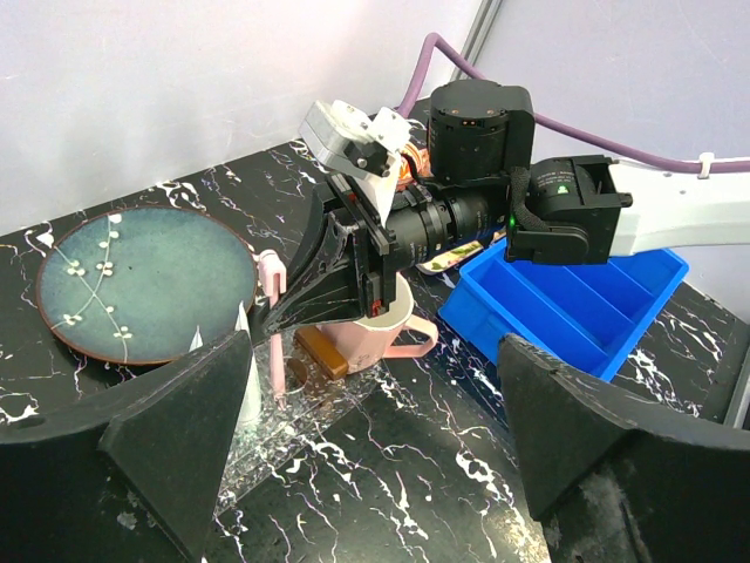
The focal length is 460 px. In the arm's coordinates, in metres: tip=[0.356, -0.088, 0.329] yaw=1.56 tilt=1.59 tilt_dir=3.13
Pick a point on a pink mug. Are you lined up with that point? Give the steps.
Pink mug: at (363, 340)
Where the gripper would land if lowered vertically: (280, 552)
Offset right in the image ≈ 0.044 m
Offset up in the image ≈ 0.157 m
Image right, in the arm's axes = (cos(yaw), sin(yaw)) = (cos(1.56), sin(1.56)) = (0.011, 1.000)
Image up, in the arm's axes = (-sin(yaw), cos(yaw)) = (-1.000, 0.011)
Move = offset right · image right + offset up · image up = 0.044 · (0.011, 1.000) + 0.157 · (-1.000, 0.011) = (-0.157, 0.046) m
Goal = tip + move = (0.356, -0.088) + (-0.157, 0.046) = (0.199, -0.042) m
Distance to move = √((-0.157)² + 0.046²) = 0.164 m
Lined up (within 0.02 m)? 0.164 ≥ 0.02, so no
